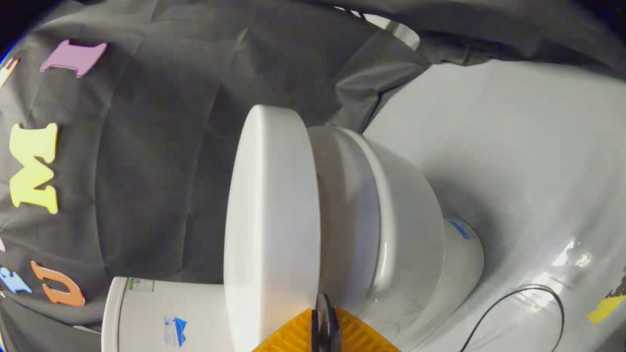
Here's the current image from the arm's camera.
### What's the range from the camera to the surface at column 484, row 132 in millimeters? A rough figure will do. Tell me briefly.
439 mm, roughly.

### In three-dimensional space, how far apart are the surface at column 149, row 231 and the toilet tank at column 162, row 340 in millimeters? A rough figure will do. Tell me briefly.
Estimated: 659 mm.

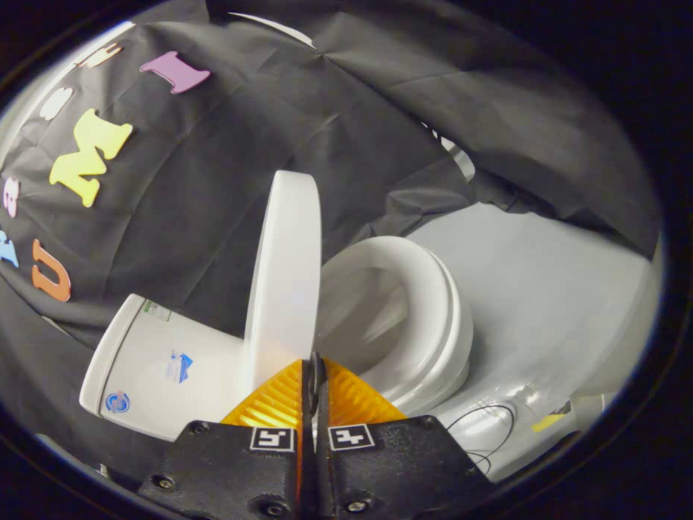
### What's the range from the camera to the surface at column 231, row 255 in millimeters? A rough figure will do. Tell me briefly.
907 mm, roughly.

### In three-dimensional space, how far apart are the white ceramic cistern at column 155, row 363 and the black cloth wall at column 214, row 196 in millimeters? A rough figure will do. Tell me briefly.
Estimated: 699 mm.

